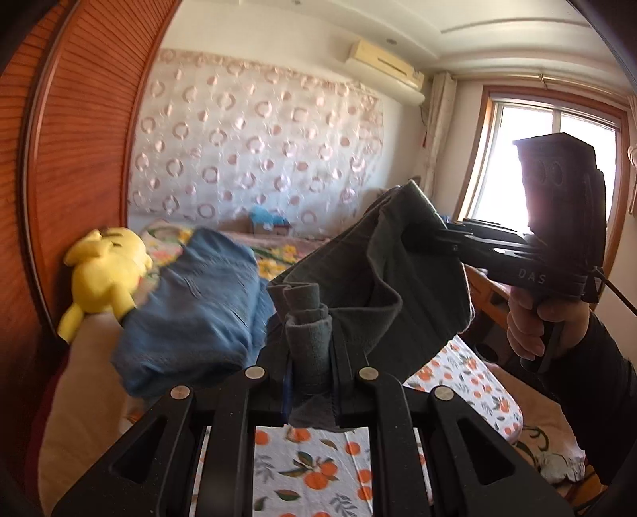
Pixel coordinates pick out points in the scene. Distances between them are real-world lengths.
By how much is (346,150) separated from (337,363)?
2240mm

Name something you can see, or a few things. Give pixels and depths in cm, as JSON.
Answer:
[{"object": "pants", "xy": [378, 278], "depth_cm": 12.7}, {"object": "bed", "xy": [318, 457], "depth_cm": 21.6}]

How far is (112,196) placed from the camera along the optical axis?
75.4cm

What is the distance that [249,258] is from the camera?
1.350 feet

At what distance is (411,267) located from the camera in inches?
6.06

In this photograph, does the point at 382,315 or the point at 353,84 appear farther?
the point at 353,84

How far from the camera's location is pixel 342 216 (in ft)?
7.568

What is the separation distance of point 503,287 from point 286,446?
1524mm

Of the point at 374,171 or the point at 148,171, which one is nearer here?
the point at 148,171

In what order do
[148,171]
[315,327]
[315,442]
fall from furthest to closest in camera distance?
[148,171], [315,442], [315,327]

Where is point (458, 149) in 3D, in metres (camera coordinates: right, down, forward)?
(1.341, -1.085, 1.779)

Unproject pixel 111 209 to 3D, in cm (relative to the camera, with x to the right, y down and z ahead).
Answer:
(-86.2, -25.1, 77.3)

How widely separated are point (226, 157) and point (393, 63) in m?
1.737

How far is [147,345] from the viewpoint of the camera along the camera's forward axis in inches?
7.69

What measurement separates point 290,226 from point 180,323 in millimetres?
1840

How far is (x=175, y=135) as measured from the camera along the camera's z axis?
4.985ft

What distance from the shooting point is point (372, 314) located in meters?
0.121

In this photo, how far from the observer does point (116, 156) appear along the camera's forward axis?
2.321ft
